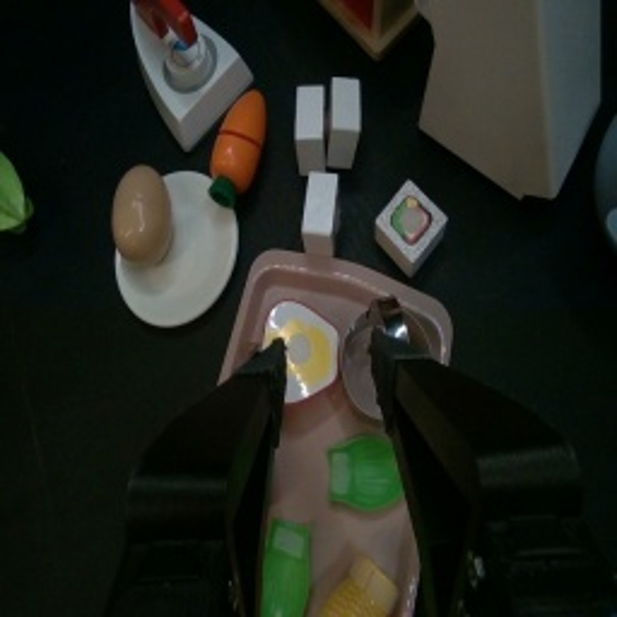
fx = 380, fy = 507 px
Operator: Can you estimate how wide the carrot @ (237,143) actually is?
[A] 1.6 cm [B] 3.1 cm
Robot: [B] 3.1 cm
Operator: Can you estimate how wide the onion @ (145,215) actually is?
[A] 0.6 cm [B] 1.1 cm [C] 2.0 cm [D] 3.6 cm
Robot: [D] 3.6 cm
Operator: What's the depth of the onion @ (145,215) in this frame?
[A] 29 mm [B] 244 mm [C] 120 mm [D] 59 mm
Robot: [B] 244 mm
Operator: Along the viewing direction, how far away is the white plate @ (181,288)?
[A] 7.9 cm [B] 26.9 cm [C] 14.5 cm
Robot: [B] 26.9 cm
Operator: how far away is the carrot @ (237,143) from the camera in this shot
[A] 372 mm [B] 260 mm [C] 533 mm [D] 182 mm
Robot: [B] 260 mm
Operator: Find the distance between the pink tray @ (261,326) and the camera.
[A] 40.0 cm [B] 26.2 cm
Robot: [B] 26.2 cm
